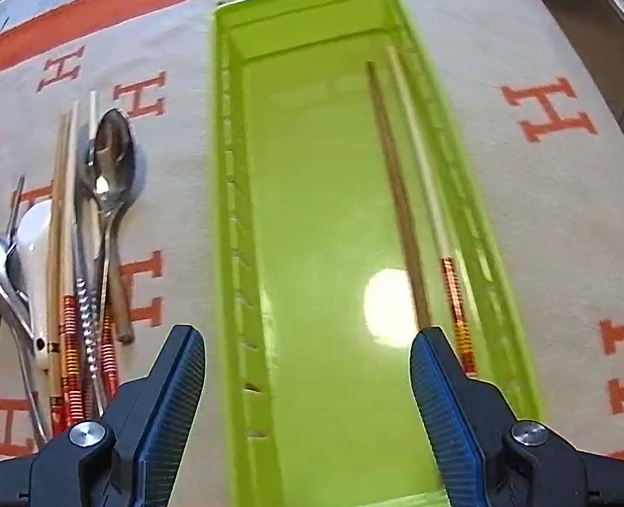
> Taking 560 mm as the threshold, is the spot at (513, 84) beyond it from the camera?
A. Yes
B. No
B.
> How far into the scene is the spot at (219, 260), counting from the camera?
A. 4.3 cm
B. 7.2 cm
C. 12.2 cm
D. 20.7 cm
D.
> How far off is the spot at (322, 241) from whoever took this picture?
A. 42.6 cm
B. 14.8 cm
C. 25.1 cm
C.
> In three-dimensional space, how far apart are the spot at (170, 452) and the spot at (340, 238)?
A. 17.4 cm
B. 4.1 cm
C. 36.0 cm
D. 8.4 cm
A.
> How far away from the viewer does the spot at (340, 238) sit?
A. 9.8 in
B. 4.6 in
A.
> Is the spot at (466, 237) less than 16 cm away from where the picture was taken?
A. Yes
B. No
B.
